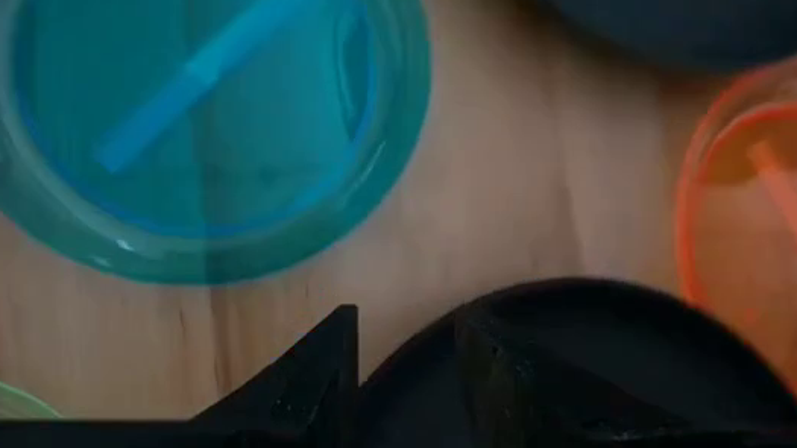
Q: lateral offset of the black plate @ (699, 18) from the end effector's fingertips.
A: right: 13.3 centimetres
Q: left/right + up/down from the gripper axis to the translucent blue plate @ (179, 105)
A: left: 7.6 centimetres and up: 4.3 centimetres
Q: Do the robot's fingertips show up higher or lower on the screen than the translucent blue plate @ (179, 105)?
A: lower
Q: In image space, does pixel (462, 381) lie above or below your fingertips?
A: below
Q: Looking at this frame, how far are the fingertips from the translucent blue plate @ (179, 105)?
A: 11.7 centimetres
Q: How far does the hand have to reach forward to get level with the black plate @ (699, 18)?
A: 13.9 centimetres
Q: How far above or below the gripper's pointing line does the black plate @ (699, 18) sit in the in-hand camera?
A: up: 7.6 centimetres
